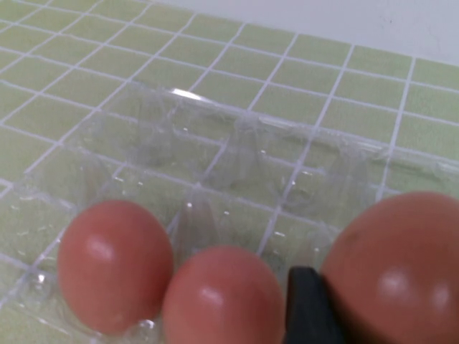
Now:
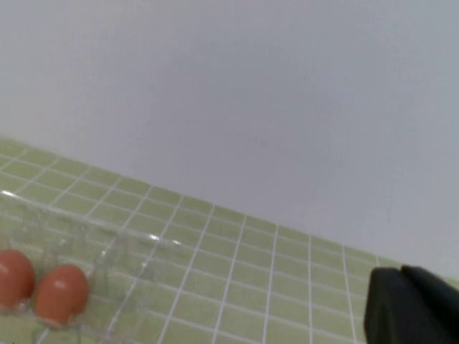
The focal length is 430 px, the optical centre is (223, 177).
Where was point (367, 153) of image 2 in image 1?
out of view
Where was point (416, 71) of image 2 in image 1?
out of view
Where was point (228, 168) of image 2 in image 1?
out of view
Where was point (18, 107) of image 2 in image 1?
out of view
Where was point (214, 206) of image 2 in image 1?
out of view
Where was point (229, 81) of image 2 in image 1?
out of view
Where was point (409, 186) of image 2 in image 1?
out of view
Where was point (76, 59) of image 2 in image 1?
out of view
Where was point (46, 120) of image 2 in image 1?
out of view
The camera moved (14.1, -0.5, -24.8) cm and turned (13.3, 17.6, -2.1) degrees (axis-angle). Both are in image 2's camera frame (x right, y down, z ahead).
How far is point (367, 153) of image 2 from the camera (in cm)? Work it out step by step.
Same point in image 1: out of view, so can't triangulate
Estimated depth ≈ 55.0 cm
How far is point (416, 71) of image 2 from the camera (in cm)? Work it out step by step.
Same point in image 1: out of view, so can't triangulate
Estimated depth ≈ 49.5 cm
